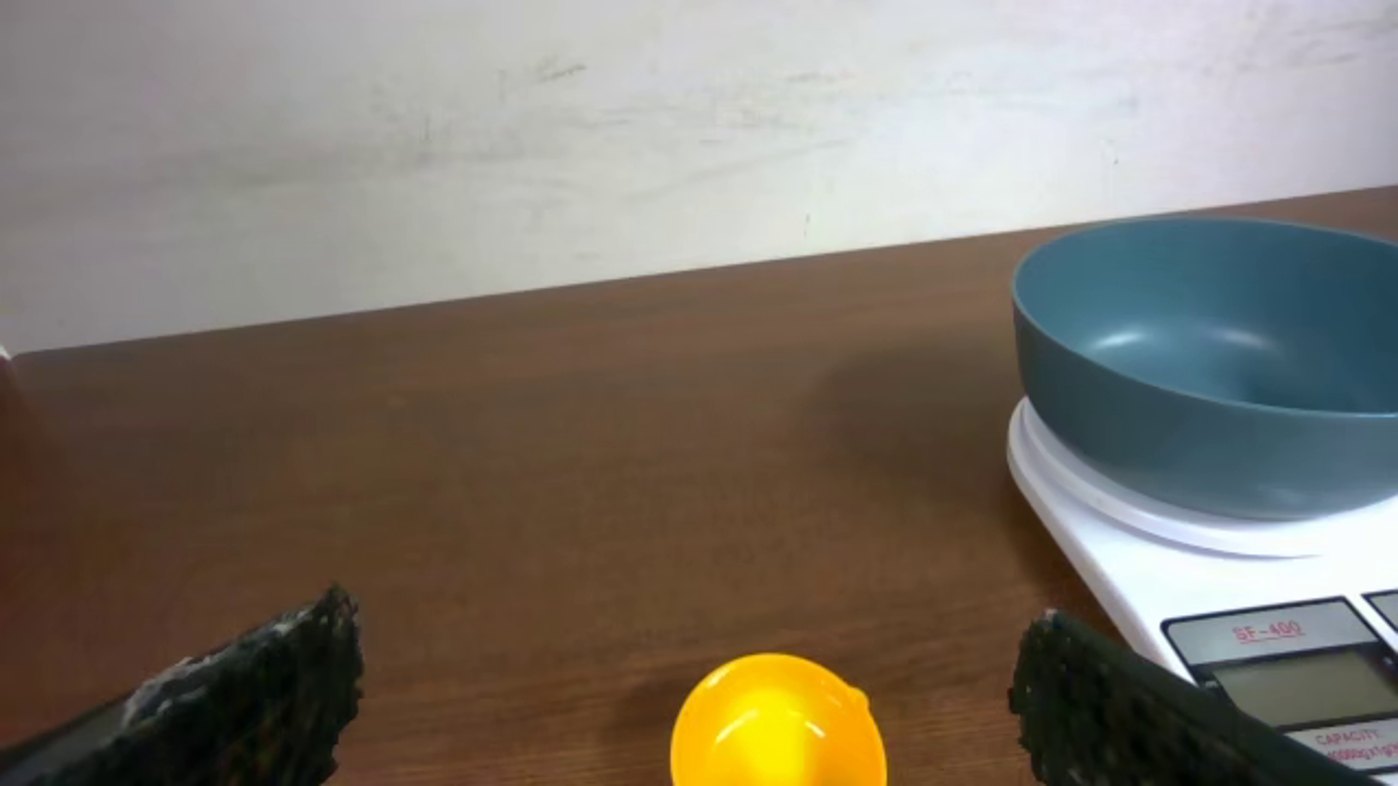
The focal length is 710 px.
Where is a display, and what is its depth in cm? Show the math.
Position in the image: (1327, 686)
Opposite edges: (1302, 655), (1309, 722)
Apparent span = sqrt((1309 - 1302)**2 + (722 - 655)**2) = 67 px
Physical span ~ 2.2 cm
Depth = focal length * physical span / apparent span = 710 * 2.2 / 67 = 23.3 cm
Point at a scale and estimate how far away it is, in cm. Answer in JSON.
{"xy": [1250, 601], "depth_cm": 25.2}
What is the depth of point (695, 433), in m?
0.411
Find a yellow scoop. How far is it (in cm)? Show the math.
Position in the image: (774, 728)
Opposite edges: (678, 719), (872, 719)
Apparent span = 872 - 678 = 194 px
Physical span ~ 6.1 cm
Depth = focal length * physical span / apparent span = 710 * 6.1 / 194 = 22.3 cm
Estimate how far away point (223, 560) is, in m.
0.357
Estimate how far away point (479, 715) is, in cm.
26.9
